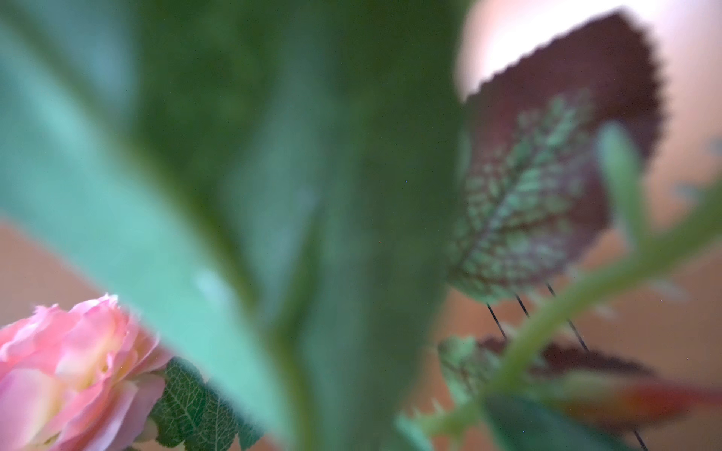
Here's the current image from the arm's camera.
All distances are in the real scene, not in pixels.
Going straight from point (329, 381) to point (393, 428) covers 2.3 cm.
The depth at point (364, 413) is 8.9 cm.
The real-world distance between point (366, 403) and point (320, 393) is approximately 2.8 cm.
